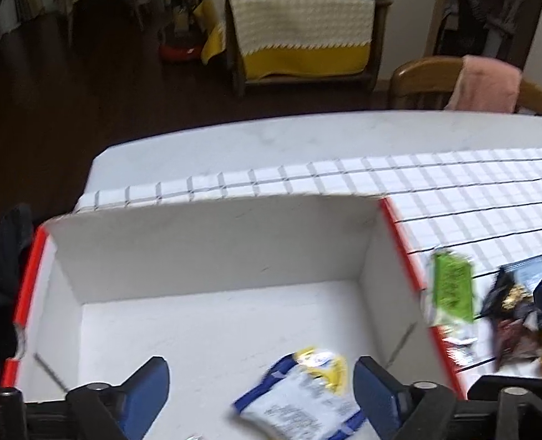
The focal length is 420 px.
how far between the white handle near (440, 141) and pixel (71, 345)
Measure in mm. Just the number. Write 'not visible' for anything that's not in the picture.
not visible

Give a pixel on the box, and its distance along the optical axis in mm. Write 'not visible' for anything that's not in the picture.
(211, 224), 327 mm

